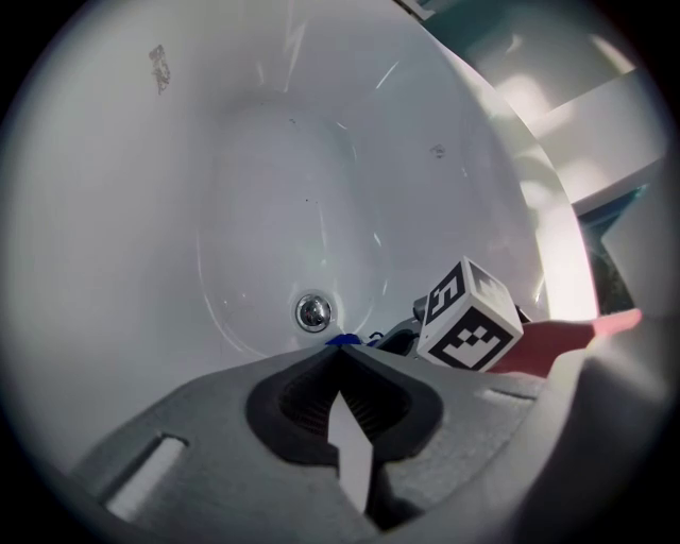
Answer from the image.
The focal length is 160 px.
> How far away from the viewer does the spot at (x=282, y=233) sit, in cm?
28.9 centimetres
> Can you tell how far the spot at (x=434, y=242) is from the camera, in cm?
29.9 centimetres
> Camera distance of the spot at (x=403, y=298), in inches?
12.8 inches
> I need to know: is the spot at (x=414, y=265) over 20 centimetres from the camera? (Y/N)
Y
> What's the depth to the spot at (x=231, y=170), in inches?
10.3 inches
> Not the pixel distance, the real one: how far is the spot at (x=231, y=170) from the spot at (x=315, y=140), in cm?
25.7 centimetres
